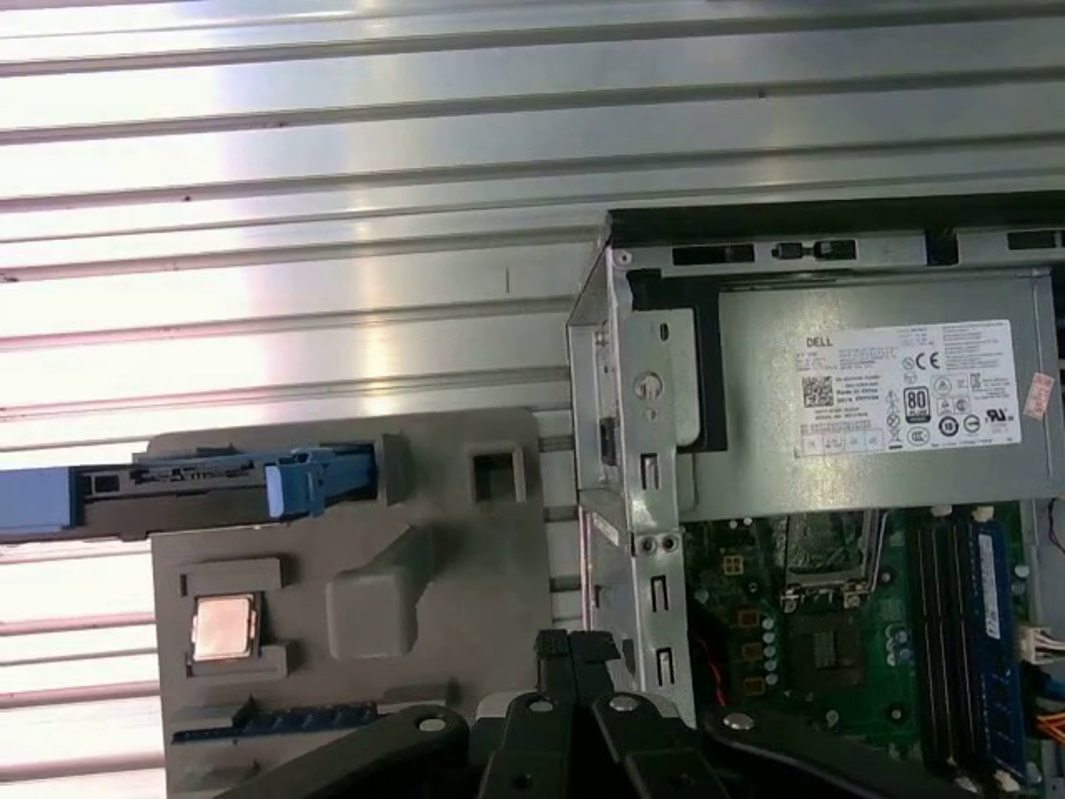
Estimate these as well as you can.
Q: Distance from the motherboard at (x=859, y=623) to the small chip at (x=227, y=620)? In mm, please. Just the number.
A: 343
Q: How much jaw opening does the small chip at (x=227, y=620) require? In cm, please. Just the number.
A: 3.4
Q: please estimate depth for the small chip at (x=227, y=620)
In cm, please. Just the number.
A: 35.3
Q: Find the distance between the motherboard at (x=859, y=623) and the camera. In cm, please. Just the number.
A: 35.7
